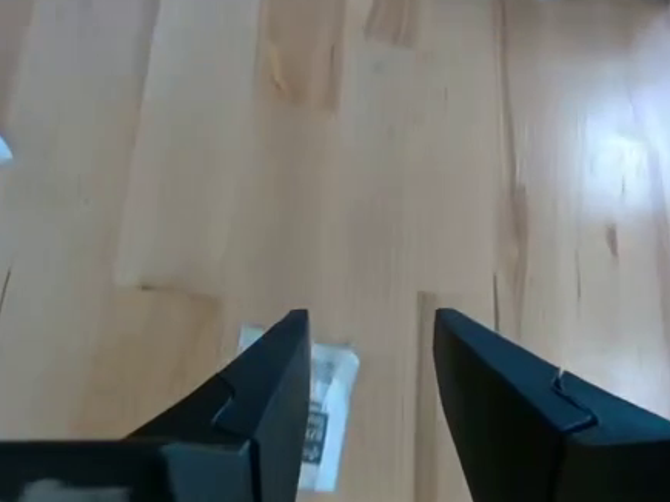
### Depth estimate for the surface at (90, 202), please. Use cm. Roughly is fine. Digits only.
19

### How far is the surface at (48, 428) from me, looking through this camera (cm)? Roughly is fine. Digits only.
17

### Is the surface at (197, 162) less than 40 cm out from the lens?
yes

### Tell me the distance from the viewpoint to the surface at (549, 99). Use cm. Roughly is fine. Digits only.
29

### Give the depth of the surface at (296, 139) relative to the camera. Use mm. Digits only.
230

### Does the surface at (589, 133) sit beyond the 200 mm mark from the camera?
yes

